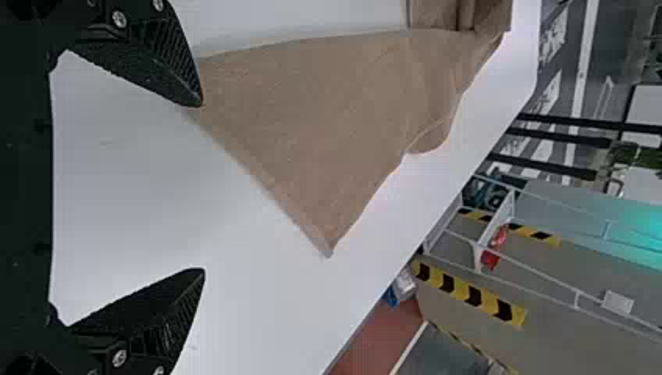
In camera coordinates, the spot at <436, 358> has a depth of 3597 mm.
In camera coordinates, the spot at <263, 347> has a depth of 460 mm.
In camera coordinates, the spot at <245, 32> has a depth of 332 mm.
